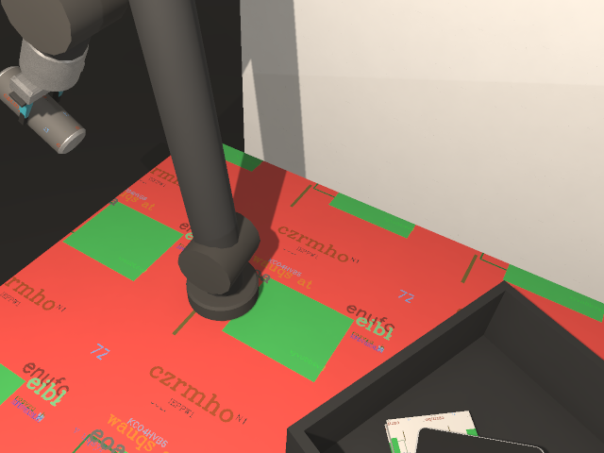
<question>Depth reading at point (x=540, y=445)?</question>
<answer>Around 76.2 centimeters</answer>
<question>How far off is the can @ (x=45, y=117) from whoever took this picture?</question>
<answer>Around 78.7 centimeters</answer>
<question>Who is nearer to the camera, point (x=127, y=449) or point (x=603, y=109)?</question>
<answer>Point (x=127, y=449)</answer>
